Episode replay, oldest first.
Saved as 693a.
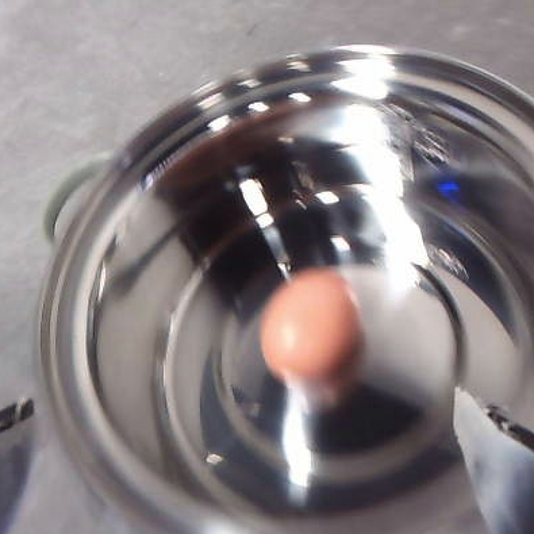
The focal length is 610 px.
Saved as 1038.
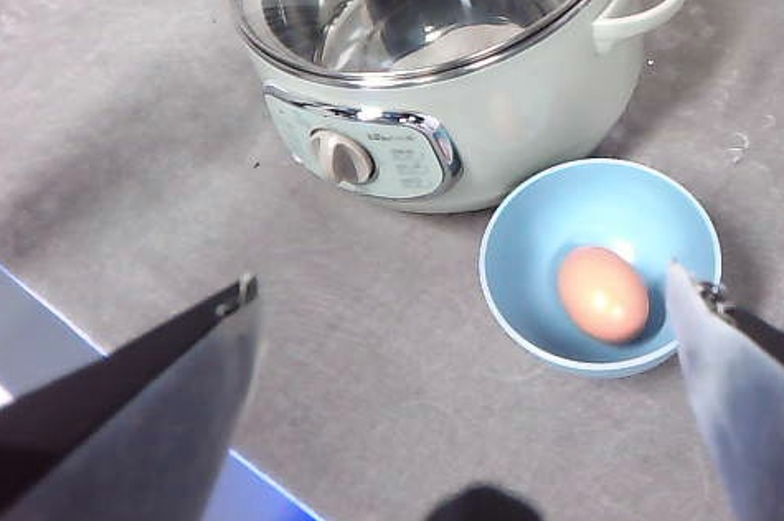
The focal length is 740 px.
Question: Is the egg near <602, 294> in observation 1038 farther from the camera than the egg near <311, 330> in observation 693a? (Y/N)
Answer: Y

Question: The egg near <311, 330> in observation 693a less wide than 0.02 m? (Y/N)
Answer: N

